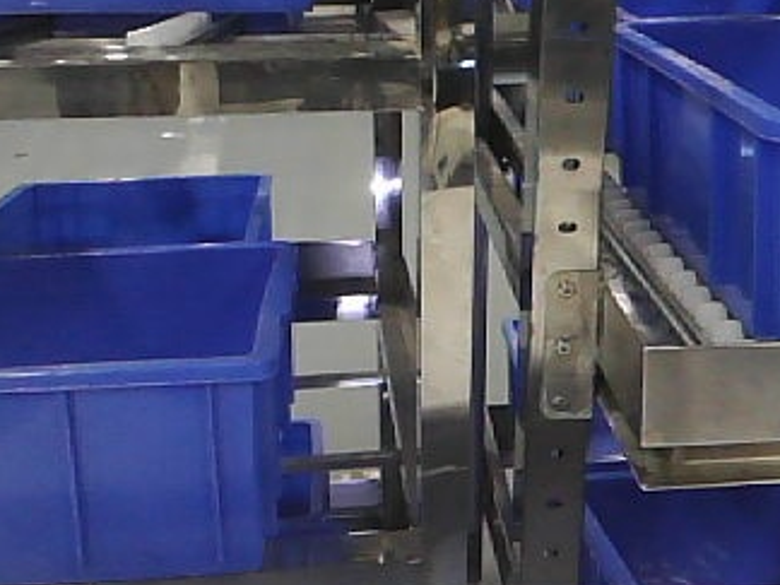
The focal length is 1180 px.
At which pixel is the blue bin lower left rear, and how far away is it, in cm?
(114, 213), 156.5 cm
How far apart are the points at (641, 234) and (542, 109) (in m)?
0.307
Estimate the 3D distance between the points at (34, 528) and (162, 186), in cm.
78.5
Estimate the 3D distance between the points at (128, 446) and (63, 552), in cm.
10.1
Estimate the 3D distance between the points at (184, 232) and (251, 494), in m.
0.762
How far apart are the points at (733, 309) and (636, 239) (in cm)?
23.0
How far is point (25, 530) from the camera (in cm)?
87.3
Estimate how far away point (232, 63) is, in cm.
75.8
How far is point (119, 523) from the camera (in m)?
0.875
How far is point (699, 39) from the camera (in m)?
1.151
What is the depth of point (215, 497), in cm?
87.4
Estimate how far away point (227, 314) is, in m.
1.169
